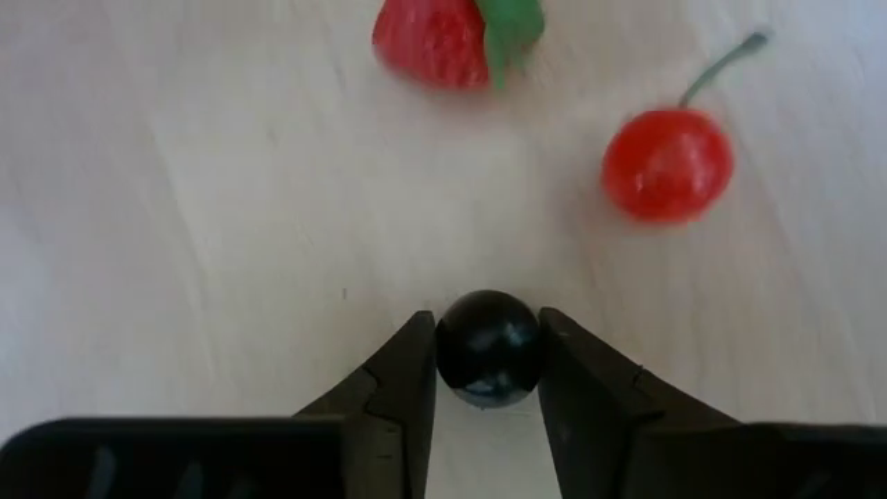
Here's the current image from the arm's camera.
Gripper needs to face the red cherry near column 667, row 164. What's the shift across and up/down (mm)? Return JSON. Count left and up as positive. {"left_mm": -30, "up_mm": 43}
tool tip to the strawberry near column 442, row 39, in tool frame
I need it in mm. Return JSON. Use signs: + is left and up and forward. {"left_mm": 11, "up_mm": 65, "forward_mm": 1}
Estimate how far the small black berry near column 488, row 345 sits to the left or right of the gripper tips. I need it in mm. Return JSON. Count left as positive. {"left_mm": 2}
